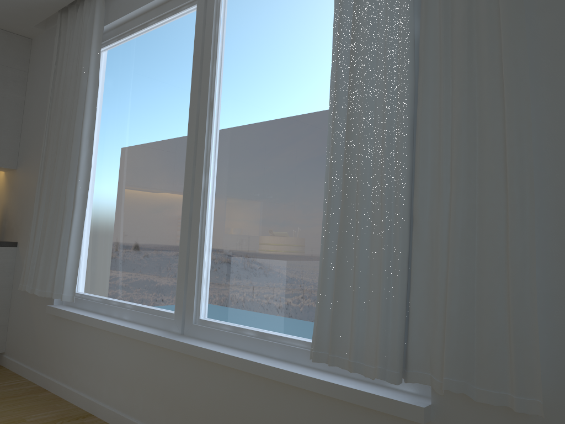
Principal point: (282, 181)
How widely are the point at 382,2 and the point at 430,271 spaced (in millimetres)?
965

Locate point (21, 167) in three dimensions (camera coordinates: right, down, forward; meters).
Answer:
(-2.17, -0.11, 4.05)

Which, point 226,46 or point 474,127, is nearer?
point 474,127

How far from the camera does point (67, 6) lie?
3.75 m

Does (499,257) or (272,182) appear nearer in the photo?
(499,257)

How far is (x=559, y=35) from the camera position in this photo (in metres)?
1.43

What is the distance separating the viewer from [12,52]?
414 centimetres

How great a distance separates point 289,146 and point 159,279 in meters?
1.14

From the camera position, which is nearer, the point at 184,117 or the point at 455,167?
the point at 455,167

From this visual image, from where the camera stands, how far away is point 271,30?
93.9 inches

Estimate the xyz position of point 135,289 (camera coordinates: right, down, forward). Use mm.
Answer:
(-867, 636, 2880)

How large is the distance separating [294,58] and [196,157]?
0.76 metres

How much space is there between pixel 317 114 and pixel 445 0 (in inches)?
28.0

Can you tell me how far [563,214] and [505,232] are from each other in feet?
0.52

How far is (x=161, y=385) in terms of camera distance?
2.45 meters

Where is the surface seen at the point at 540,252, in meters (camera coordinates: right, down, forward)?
(0.73, 0.20, 1.39)

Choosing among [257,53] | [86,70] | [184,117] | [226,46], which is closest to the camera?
[257,53]

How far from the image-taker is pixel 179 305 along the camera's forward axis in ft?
8.31

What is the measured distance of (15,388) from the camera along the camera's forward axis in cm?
324

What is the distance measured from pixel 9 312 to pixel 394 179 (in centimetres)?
350

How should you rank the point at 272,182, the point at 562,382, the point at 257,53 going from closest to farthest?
the point at 562,382 → the point at 272,182 → the point at 257,53

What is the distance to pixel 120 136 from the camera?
3.22m

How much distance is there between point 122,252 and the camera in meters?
3.03
